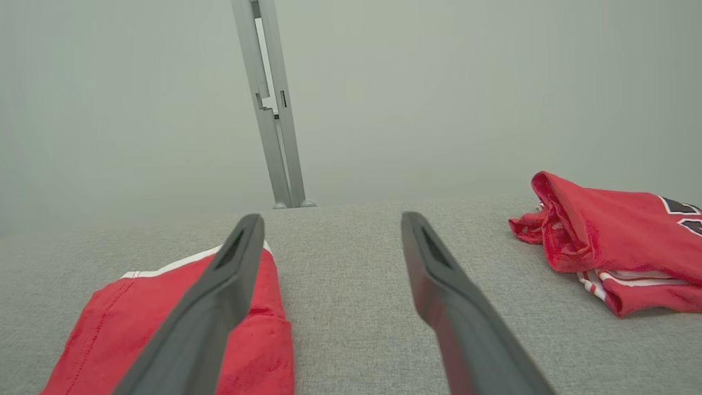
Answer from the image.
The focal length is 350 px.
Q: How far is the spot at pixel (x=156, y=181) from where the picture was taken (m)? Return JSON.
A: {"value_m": 0.816}
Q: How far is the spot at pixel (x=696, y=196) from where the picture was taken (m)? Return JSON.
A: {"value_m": 0.789}
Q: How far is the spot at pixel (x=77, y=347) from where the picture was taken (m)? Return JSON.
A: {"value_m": 0.220}
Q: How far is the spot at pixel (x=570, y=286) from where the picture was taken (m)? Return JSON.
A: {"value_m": 0.312}
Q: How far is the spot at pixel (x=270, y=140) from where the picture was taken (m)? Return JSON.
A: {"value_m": 0.769}
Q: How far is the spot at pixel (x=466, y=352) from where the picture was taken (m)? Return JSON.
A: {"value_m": 0.067}
